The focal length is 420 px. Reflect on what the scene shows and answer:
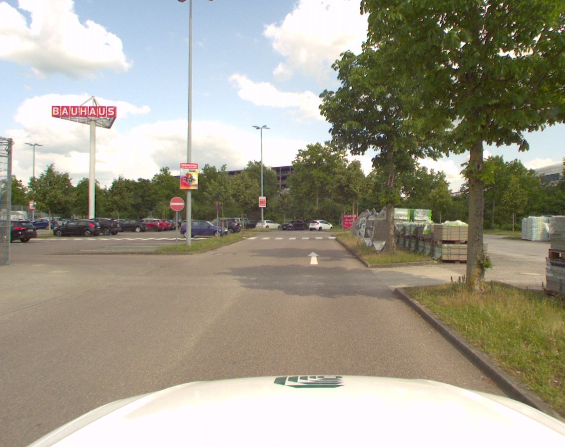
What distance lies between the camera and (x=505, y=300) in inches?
237

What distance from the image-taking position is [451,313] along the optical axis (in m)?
5.78

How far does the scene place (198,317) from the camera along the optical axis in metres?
6.56

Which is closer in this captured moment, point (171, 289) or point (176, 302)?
point (176, 302)

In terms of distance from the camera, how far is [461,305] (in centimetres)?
605

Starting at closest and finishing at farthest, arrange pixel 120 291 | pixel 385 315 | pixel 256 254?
pixel 385 315 → pixel 120 291 → pixel 256 254

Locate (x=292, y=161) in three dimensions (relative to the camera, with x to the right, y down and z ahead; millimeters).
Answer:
(2060, -11398, 77987)

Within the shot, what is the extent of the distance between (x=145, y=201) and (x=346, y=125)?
47.3 metres

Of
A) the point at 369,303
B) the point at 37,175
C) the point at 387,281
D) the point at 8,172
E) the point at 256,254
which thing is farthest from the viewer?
the point at 37,175

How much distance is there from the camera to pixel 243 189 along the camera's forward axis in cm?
3552

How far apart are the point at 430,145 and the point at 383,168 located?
5.46 feet

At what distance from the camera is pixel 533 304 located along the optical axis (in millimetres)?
5680

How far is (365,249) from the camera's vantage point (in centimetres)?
1705

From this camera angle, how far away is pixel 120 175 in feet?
169

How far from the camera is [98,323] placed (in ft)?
20.7

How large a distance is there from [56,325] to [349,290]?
17.1ft

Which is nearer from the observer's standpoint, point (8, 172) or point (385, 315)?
point (385, 315)

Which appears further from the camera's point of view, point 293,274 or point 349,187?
point 349,187

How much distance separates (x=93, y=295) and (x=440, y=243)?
31.0 feet

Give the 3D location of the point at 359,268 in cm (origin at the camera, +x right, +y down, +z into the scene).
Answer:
(230, 131, 1224)

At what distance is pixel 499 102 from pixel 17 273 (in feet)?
41.0

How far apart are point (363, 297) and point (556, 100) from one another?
4413 mm

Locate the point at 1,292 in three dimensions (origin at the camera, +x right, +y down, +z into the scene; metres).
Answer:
(-5.70, 1.38, 8.85)
